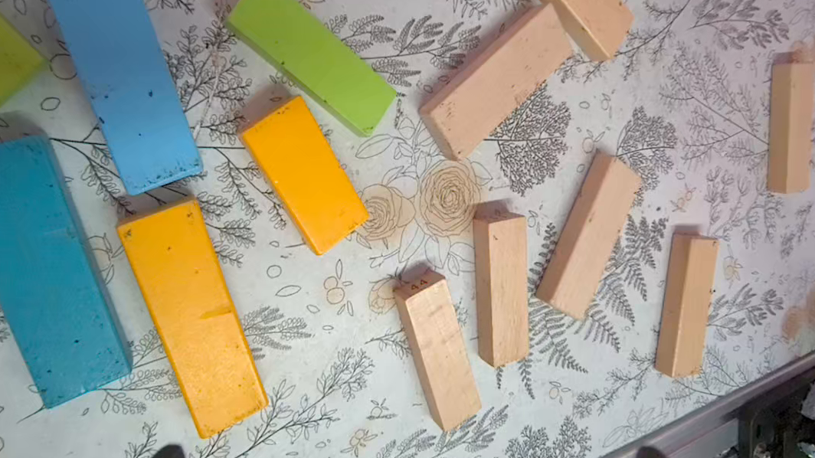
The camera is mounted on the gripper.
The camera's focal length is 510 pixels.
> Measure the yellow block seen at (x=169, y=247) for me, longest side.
8.8 cm
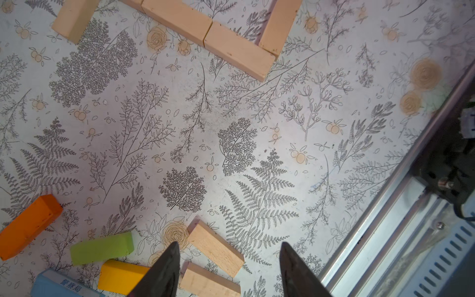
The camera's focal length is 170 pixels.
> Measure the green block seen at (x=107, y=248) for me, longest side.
8.1 cm
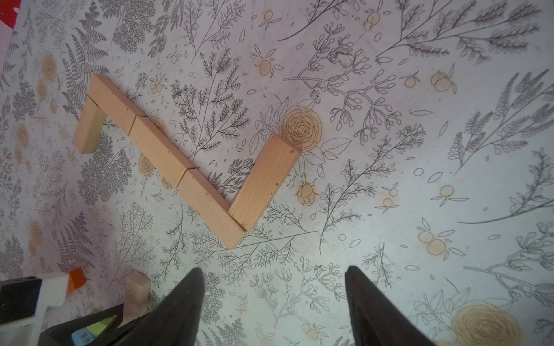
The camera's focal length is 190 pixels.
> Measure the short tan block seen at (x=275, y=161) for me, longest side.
9.0 cm
